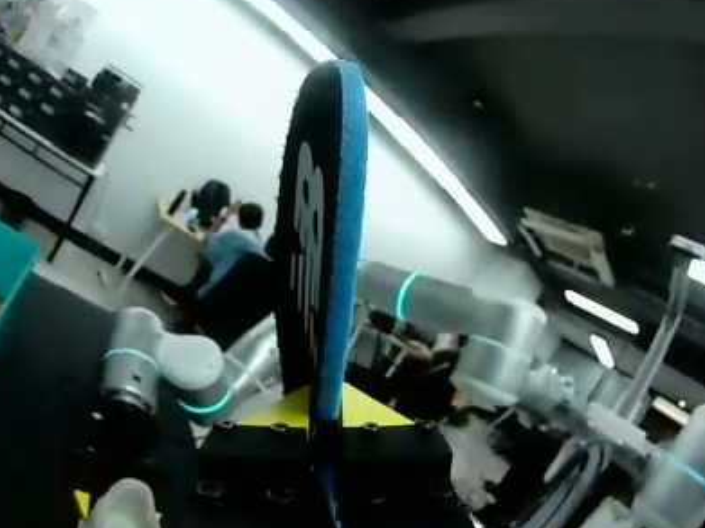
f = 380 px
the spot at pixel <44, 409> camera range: 40.9 cm.
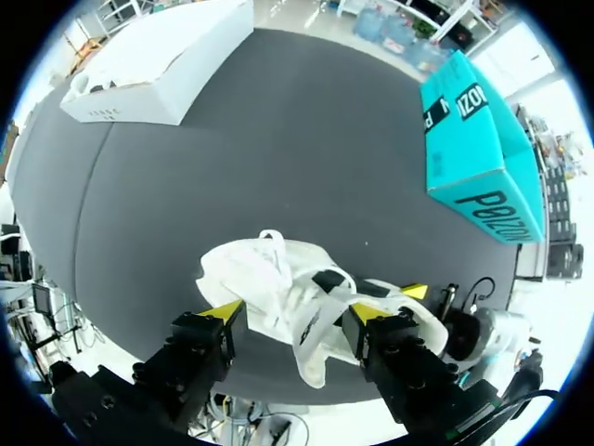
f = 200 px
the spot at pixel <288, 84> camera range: 25.3 cm.
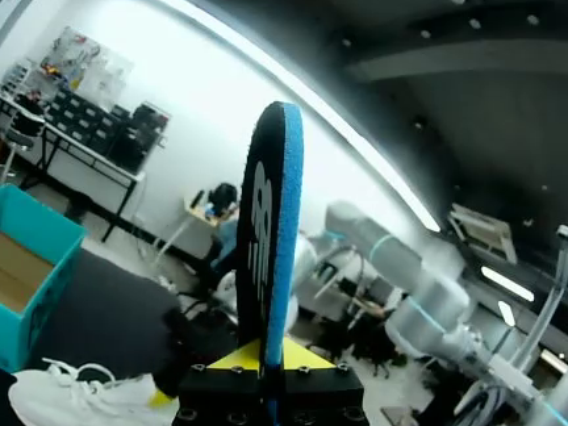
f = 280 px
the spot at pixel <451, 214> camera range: 336.0 cm.
